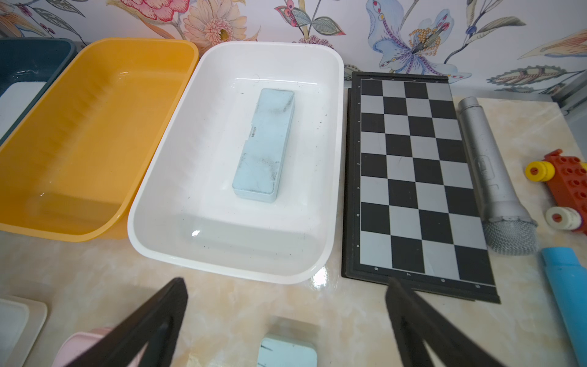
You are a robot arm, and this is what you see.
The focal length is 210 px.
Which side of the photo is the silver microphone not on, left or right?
left

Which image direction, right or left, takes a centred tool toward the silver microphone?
right

